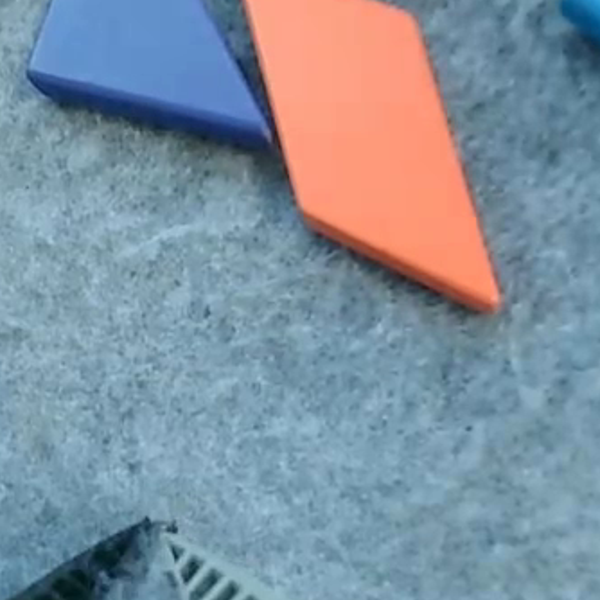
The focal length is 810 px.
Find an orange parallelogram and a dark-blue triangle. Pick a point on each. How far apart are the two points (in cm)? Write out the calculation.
Orange parallelogram: at (345, 67), depth: about 12.9 cm
Dark-blue triangle: at (142, 54), depth: about 13.8 cm
Offset in the image plane: about 3.3 cm
Depth offset = 13.8 - 12.9 = 0.9 cm
Distance = sqrt(offset in the image plane^2 + depth offset^2) = sqrt(3.3^2 + 0.9^2) = 3.4 cm
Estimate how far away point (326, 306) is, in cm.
13.6
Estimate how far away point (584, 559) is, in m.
0.12
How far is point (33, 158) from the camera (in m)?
0.15
